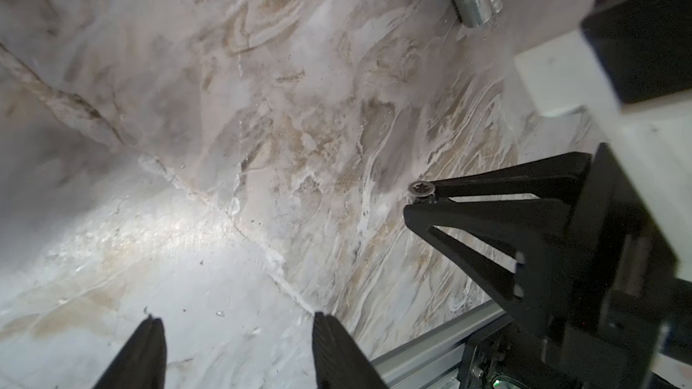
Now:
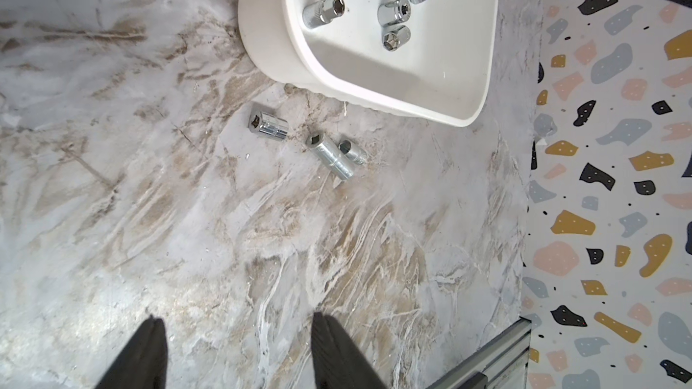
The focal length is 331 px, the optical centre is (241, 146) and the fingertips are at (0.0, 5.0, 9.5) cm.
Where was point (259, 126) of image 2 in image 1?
out of view
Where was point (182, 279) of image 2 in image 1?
[300, 97]
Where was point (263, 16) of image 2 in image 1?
out of view
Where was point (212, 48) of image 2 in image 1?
out of view
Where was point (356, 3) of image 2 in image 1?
out of view
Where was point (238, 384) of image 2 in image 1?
[336, 241]
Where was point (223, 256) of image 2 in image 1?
[343, 83]
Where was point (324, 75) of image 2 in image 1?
out of view
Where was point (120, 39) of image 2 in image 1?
out of view
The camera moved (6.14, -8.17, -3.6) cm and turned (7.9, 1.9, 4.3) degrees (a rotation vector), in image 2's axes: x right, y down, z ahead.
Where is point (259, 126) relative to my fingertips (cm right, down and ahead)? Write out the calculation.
Match in image 1: out of view, so can't triangulate
Depth ≈ 22.4 cm
Right of the camera ≈ 1.3 cm
Down from the camera ≈ -1.2 cm
Offset = (right, down, depth) − fingertips = (1.3, -1.2, 22.4) − (0.0, 5.0, 9.5) = (1.3, -6.2, 12.9) cm
Would closing now pinch that exact spot? no
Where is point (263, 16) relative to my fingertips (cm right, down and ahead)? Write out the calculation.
Match in image 1: out of view, so can't triangulate
Depth ≈ 18.4 cm
Right of the camera ≈ 1.2 cm
Down from the camera ≈ -6.8 cm
Offset = (right, down, depth) − fingertips = (1.2, -6.8, 18.4) − (0.0, 5.0, 9.5) = (1.2, -11.8, 8.9) cm
Would closing now pinch that exact spot? no
